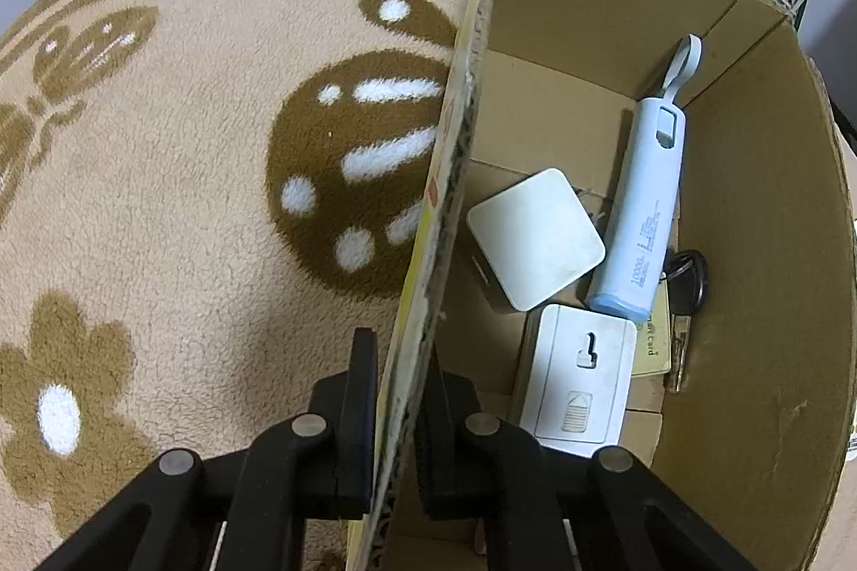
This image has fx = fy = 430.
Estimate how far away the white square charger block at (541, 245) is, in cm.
16.6
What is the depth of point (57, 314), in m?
0.156
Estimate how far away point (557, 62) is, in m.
0.199
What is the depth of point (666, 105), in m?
0.171
